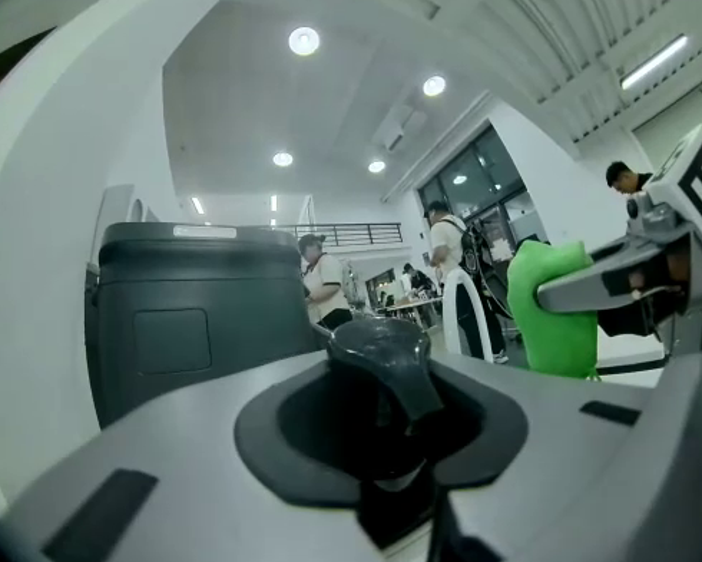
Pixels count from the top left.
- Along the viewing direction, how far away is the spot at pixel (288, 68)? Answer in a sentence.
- The spot at pixel (288, 68) lies at roughly 271 cm from the camera.
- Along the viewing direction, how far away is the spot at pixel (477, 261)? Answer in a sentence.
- The spot at pixel (477, 261) lies at roughly 151 cm from the camera.
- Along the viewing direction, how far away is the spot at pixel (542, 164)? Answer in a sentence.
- The spot at pixel (542, 164) lies at roughly 288 cm from the camera.
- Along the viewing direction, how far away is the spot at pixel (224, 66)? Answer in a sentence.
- The spot at pixel (224, 66) lies at roughly 237 cm from the camera.
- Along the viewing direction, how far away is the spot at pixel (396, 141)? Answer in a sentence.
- The spot at pixel (396, 141) lies at roughly 448 cm from the camera.
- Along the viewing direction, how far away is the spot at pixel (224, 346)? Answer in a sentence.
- The spot at pixel (224, 346) lies at roughly 43 cm from the camera.
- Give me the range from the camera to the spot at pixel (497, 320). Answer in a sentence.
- The distance between the lens and the spot at pixel (497, 320) is 164 cm.
